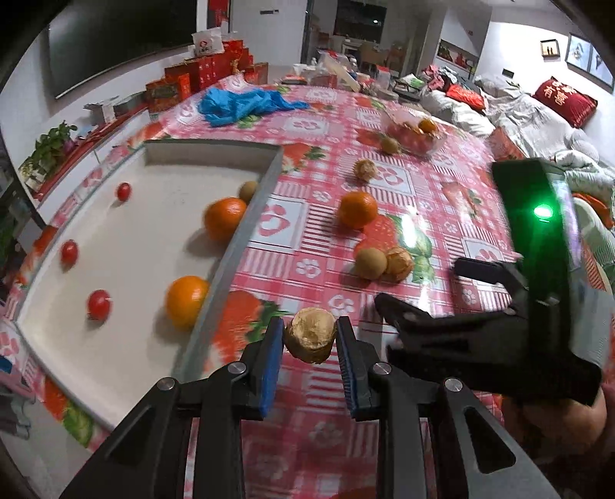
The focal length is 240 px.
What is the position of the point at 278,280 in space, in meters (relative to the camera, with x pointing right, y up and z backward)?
(-0.024, -0.014, -0.183)

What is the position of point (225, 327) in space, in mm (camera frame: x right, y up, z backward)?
(-60, -45, -156)

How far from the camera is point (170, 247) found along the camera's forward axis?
18.5 cm

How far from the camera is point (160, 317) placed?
14.8 cm

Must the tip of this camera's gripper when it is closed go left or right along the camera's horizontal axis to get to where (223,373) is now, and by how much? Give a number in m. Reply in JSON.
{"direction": "left", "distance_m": 0.030}

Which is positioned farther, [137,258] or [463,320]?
[137,258]

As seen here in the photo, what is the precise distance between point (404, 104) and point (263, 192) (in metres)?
0.703

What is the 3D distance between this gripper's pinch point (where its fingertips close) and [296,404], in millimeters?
55

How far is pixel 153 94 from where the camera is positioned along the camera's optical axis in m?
1.155

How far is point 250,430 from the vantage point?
0.117 metres

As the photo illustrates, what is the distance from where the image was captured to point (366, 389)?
2.82 inches

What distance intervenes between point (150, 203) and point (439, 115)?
226.5cm

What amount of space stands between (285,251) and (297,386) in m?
0.109

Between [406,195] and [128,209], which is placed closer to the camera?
[128,209]

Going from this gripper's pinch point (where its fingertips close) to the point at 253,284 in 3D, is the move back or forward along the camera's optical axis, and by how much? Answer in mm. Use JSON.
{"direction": "forward", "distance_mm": 48}

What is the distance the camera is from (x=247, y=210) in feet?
0.566

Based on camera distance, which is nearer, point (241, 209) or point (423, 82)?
point (241, 209)

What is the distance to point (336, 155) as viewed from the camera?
12.02 inches

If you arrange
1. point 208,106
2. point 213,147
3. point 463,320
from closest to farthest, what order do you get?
point 463,320, point 213,147, point 208,106

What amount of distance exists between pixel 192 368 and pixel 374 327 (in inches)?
5.01

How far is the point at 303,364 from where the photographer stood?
0.148 m

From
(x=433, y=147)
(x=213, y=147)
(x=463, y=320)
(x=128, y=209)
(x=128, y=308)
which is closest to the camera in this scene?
(x=463, y=320)

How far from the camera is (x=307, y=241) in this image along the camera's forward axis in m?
0.208

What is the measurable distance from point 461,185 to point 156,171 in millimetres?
451

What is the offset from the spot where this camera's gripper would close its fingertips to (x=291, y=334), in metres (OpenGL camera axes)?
(-0.009, 0.001, 0.020)

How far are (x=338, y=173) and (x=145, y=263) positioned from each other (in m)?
0.237

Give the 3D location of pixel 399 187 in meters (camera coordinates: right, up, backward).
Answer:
(0.114, 0.096, -0.277)
